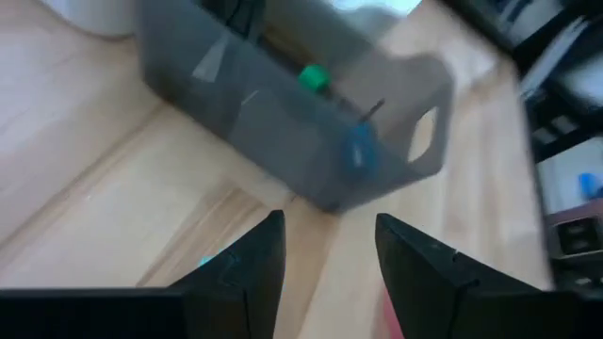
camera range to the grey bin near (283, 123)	17.1 cm
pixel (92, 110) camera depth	17.5 cm
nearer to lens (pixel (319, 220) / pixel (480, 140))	pixel (319, 220)
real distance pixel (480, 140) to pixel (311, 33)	25.9 cm
